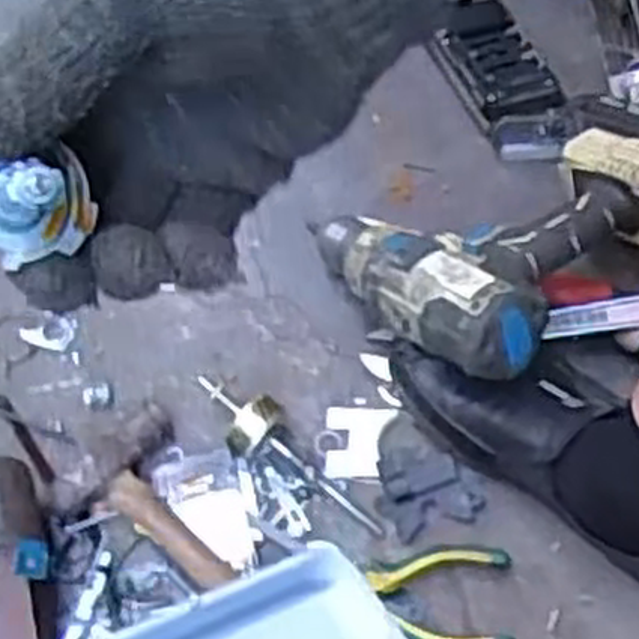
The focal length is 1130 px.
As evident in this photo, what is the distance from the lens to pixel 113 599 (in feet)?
2.47

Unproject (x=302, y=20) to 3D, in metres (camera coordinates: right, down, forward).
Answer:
(-0.005, -0.082, 0.304)

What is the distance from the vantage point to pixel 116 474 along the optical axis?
78.8 centimetres

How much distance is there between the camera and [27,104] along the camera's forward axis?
29.0 cm

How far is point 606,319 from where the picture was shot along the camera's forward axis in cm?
80.0

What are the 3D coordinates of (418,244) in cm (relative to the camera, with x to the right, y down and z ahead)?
(6.7, -5.2, 76.4)

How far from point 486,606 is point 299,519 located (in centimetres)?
13.6

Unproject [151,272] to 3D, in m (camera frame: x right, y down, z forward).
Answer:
(-0.047, -0.013, 0.310)

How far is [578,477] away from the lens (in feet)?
2.27

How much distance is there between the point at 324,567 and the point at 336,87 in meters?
0.14

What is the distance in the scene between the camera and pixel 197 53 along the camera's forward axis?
0.30 meters

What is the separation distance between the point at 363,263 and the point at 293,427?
0.435 feet

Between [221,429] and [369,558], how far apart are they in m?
0.14

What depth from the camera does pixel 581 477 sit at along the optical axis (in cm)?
69.3

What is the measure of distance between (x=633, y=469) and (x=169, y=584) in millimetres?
315

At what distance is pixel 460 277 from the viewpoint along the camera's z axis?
2.371 feet

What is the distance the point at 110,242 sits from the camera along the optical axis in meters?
0.31
